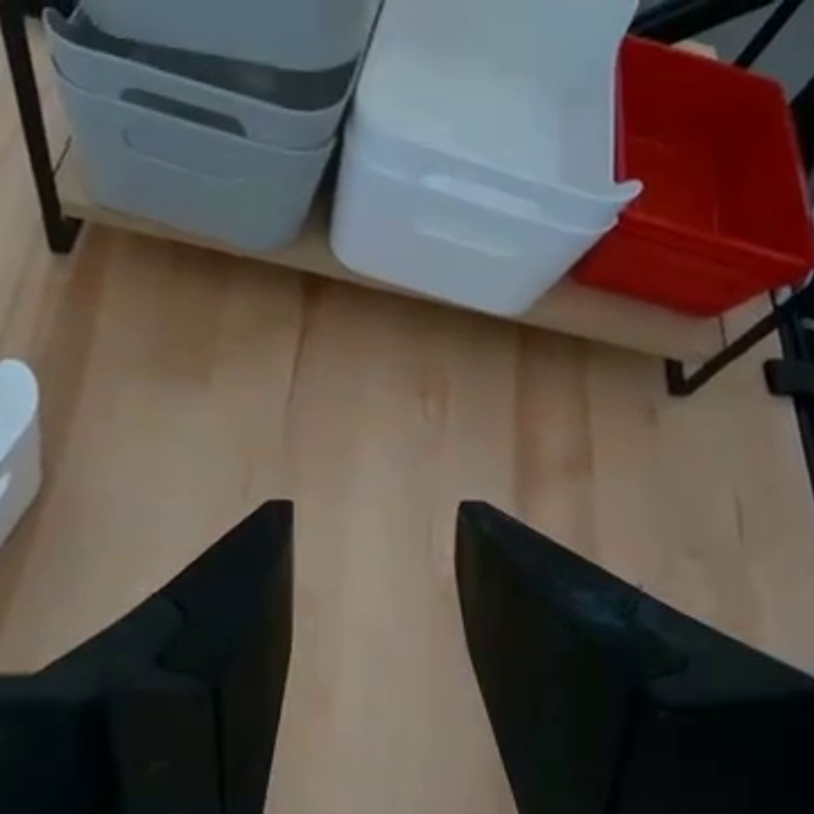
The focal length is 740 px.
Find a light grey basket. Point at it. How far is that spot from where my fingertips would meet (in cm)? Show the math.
Where the fingertips would meet: pixel (387, 542), depth ≈ 11.0 cm
Light grey basket: pixel (170, 170), depth ≈ 35.3 cm
Forward = object depth - fingertip depth = 35.3 - 11.0 = 24.3 cm
Right of the fingertips ≈ -8.2 cm
Down from the fingertips ≈ -13.7 cm
Straight-line distance = √(forward² + right² + down²) = √(24.3² + (-8.2)² + (-13.7)²) = 29.1 cm
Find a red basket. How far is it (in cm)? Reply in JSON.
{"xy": [708, 245], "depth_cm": 37.9}
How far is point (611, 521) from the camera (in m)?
0.420
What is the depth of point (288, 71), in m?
0.306
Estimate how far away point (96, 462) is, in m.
0.379
